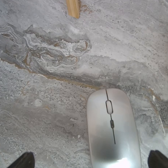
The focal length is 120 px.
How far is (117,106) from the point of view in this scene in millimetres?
140

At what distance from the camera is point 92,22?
18.9 centimetres

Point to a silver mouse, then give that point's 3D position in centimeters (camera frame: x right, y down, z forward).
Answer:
(113, 136), at (3.2, 5.4, 13.0)

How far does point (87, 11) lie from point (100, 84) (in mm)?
113

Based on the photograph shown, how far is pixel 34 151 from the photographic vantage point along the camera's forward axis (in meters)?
0.158

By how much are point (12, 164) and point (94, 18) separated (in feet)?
0.627

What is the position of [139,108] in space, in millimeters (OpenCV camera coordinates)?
(74, 31, 157)

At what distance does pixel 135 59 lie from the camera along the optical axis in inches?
6.73

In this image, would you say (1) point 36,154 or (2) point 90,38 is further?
(2) point 90,38

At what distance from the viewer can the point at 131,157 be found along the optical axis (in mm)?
124

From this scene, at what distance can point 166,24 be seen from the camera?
17.8cm

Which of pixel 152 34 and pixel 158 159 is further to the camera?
pixel 152 34

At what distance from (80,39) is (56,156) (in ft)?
0.505

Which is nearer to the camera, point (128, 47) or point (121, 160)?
point (121, 160)

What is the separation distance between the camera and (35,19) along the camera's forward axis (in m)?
0.198

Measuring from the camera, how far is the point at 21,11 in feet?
0.665

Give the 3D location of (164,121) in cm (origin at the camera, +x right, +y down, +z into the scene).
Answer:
(10.5, 4.5, 15.0)
